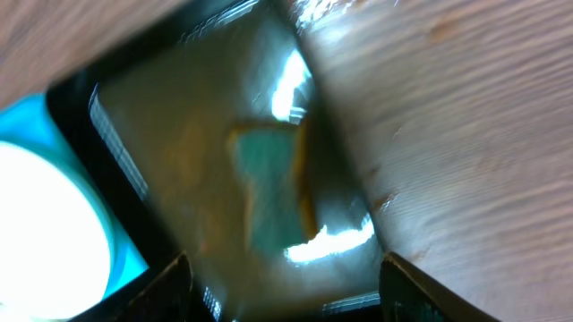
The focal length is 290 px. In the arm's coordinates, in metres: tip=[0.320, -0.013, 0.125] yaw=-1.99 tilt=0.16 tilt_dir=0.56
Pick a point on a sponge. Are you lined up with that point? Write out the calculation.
Sponge: pixel (267, 146)
Where the gripper would land: (308, 148)
Error right in the picture: about -0.031 m
Error up in the picture: about 0.000 m
Picture right, in the arm's axes = (cos(yaw), sin(yaw)) = (cos(-1.99), sin(-1.99)) = (-0.407, -0.913)
Picture up, in the arm's axes = (-sin(yaw), cos(yaw)) = (0.913, -0.407)
Move = error right * picture right + error up * picture up = -0.031 * (-0.407, -0.913) + 0.000 * (0.913, -0.407) = (0.013, 0.028) m
New position = tip + move = (0.320, -0.013) + (0.013, 0.028) = (0.333, 0.015) m
Distance to move = sqrt(0.013^2 + 0.028^2) = 0.031 m
Lined up (within 0.02 m)? 0.031 >= 0.02, so no
